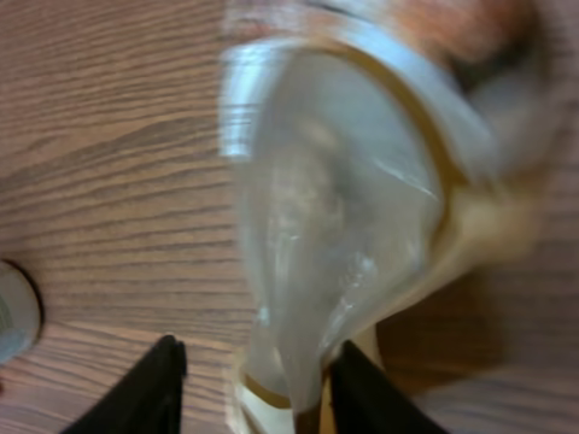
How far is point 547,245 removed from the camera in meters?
0.16

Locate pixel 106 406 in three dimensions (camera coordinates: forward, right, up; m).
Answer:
(0.060, -0.029, -0.030)

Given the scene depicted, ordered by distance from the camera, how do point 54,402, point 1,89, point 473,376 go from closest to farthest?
point 473,376 < point 1,89 < point 54,402

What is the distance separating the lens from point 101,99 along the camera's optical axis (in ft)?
0.70

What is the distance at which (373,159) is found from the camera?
0.16 m

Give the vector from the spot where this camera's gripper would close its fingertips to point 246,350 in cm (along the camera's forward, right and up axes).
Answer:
(11.3, -1.7, -3.7)

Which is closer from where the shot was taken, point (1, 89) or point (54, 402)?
point (1, 89)

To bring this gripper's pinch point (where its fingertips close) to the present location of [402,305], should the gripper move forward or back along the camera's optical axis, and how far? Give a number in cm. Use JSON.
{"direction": "forward", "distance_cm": 8.2}

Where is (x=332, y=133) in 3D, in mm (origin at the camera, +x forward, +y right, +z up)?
(167, 18, 36)

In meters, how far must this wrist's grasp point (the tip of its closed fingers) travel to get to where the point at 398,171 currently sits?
0.10

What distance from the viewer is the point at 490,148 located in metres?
0.15

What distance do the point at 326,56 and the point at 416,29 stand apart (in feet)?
0.12

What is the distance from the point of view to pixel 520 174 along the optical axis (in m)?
0.15

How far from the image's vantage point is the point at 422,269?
0.538 ft

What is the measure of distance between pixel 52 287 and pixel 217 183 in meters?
0.14

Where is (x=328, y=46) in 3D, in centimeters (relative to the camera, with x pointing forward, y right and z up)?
(16.6, 1.6, 7.2)

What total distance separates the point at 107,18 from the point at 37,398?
0.26 meters

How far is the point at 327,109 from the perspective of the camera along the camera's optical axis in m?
0.17

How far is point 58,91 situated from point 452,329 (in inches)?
9.70

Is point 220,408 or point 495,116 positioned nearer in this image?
point 495,116

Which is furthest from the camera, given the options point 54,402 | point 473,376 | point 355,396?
point 54,402

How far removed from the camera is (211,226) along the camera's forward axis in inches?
8.02

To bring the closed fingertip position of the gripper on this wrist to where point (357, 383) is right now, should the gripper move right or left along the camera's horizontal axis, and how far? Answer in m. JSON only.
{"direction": "right", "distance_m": 0.018}

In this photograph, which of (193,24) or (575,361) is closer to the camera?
(575,361)

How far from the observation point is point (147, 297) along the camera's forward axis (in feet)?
0.73

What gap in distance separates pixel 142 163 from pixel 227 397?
0.14 metres
